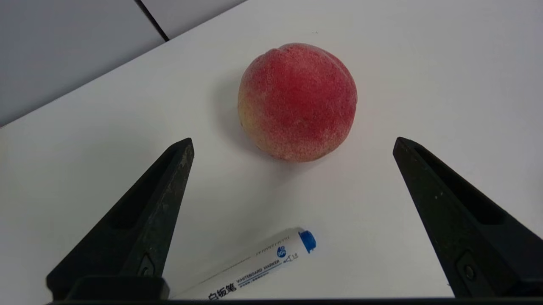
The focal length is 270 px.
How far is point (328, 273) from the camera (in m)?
0.196
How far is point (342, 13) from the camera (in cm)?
23.3
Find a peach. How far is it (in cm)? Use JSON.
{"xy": [297, 95], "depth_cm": 14.9}
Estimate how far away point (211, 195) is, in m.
0.211
